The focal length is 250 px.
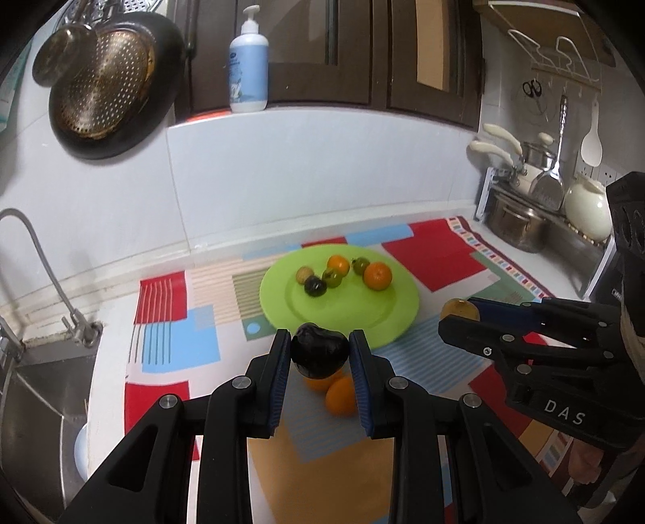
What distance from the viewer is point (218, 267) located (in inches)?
14.92

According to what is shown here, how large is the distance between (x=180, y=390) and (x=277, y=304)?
163 mm

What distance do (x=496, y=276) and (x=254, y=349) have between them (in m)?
0.444

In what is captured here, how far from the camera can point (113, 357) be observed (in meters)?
0.239

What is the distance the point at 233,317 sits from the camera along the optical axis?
314 millimetres

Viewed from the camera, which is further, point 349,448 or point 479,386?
point 479,386

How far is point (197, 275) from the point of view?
0.363m

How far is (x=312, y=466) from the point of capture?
0.169 m

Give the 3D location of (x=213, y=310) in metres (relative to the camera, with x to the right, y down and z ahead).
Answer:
(-0.148, 0.051, 0.322)

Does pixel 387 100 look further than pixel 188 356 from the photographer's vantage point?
Yes

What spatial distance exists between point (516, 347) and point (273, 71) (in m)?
0.473

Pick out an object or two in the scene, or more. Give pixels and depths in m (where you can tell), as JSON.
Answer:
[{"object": "tap", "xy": [82, 330]}, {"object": "orange", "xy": [378, 275], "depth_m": 0.337}, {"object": "green plate", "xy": [362, 310], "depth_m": 0.323}, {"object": "soap bottle", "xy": [249, 67], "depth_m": 0.250}, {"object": "dark fruit", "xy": [319, 352], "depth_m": 0.109}, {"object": "sink", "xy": [36, 407]}]

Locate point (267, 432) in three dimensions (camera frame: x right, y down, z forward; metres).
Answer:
(-0.016, 0.049, 0.064)

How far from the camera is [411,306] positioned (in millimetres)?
308

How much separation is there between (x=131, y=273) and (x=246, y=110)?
0.321 metres

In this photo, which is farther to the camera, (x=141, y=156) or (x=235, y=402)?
(x=141, y=156)

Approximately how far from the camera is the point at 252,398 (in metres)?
0.073

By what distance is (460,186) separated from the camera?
53.9 centimetres
